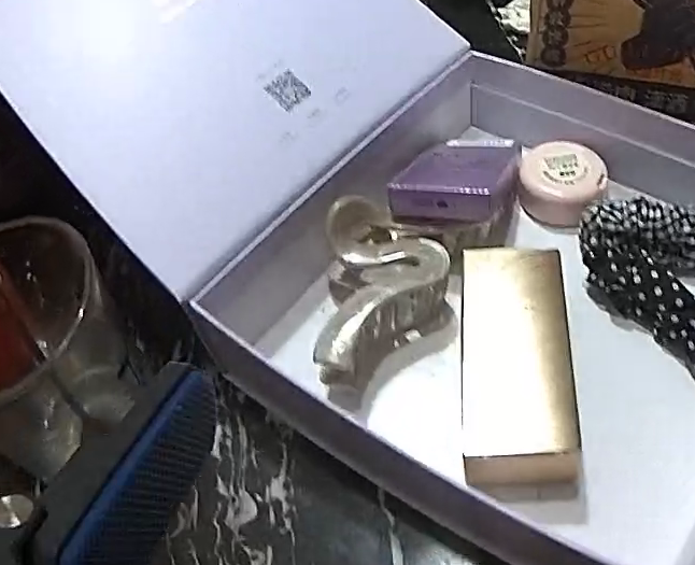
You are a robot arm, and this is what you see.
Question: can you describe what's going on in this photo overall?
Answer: an open pale lavender box sits on a dark marbled surface, holding a few small items like a shiny claw-style hair clip, a gold rectangular case, a purple box, a round pink container and some black fabric with white dots. a clear cup is off to the left, and part of a black and blue gripper shows at the lower left.

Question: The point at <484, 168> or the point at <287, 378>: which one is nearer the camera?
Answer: point at <287, 378>

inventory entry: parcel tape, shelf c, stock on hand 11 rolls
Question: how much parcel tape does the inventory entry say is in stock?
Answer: 11 rolls

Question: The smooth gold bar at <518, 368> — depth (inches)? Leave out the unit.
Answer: 9.9

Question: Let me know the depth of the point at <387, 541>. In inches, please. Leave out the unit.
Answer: 10.2

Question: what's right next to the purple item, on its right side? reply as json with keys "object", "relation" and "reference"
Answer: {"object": "round pink container", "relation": "right of", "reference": "purple item"}

